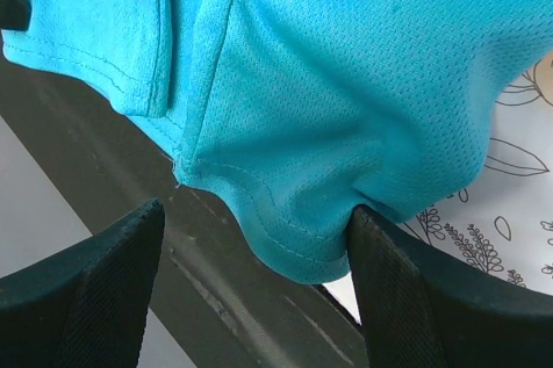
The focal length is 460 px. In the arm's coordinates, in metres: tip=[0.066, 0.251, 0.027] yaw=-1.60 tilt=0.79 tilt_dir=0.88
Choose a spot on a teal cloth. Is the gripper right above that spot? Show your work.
Teal cloth: pixel (313, 30)
Spot straight below the gripper: (255, 208)
Gap right in the image ≈ 0.019 m
Gap up in the image ≈ 0.060 m
Image right, in the arm's axes = (cos(yaw), sin(yaw)) = (cos(-1.60), sin(-1.60)) = (-0.029, -1.000)
Image up, in the arm's axes = (-sin(yaw), cos(yaw)) = (1.000, -0.029)
Move = gap right · image right + gap up · image up = 0.019 · (-0.029, -1.000) + 0.060 · (1.000, -0.029) = (0.059, -0.021) m
New position = tip + move = (0.066, 0.251) + (0.059, -0.021) = (0.125, 0.230) m
Distance to move = √(0.059² + (-0.021)²) = 0.063 m
Lined up (within 0.02 m)? 0.063 ≥ 0.02, so no
